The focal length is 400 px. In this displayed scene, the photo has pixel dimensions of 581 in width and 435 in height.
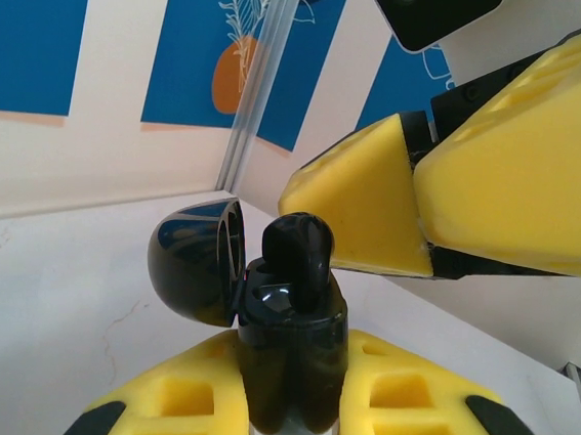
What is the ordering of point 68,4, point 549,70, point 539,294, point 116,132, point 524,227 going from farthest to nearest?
1. point 539,294
2. point 116,132
3. point 68,4
4. point 549,70
5. point 524,227

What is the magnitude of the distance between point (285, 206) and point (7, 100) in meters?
0.51

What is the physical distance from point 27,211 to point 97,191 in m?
0.11

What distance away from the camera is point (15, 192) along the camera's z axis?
0.53 m

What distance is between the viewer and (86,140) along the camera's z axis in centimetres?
58.3

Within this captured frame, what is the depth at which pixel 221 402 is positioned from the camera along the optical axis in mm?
68

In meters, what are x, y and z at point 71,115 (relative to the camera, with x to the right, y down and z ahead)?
(-0.302, -0.141, 0.545)

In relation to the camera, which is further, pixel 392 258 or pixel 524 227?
pixel 392 258

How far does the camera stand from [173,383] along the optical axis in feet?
0.25

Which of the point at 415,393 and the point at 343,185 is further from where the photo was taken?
the point at 343,185

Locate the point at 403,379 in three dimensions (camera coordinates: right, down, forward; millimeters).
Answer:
(21, 30, 75)

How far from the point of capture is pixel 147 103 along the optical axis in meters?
0.65

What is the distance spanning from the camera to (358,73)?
764 millimetres

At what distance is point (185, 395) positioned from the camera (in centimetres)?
7.5

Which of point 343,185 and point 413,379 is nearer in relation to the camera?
point 413,379

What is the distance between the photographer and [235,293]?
0.08 m

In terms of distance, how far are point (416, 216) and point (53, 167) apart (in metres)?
0.57

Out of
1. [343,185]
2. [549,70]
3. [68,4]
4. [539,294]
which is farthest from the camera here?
[539,294]

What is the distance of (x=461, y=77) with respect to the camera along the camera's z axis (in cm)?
15.3

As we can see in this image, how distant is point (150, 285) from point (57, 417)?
0.640 feet

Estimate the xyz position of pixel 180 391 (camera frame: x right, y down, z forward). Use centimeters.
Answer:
(-2.0, 3.2, 7.5)

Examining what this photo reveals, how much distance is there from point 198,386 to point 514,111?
0.07 metres

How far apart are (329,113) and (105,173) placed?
43.1 cm
